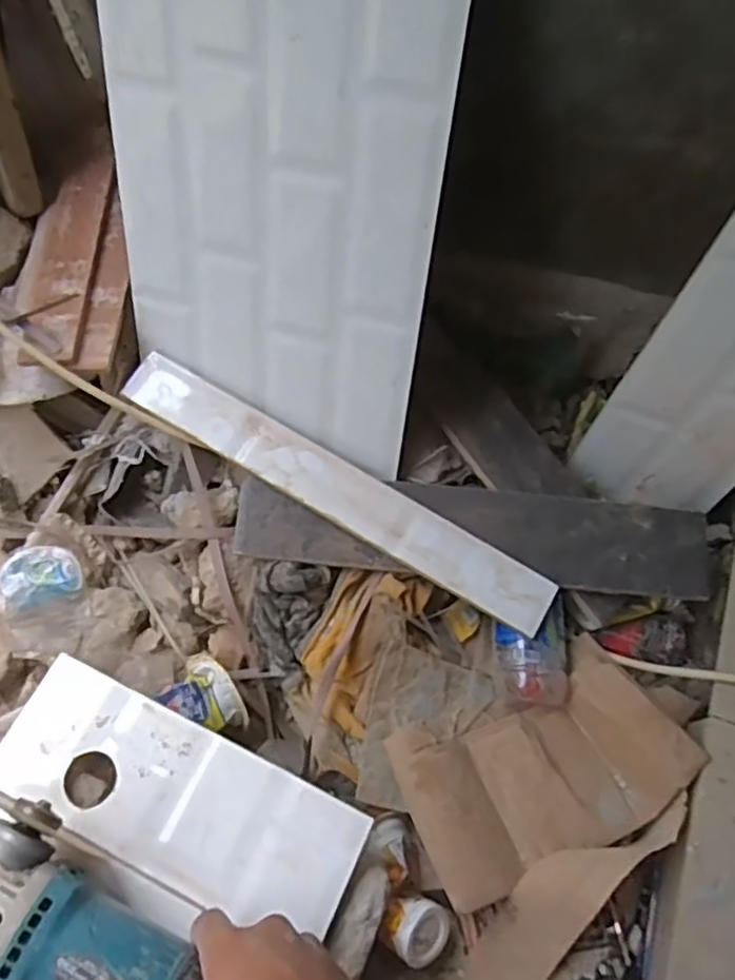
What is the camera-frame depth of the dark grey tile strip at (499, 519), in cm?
57.6
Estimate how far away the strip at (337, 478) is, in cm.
57.4
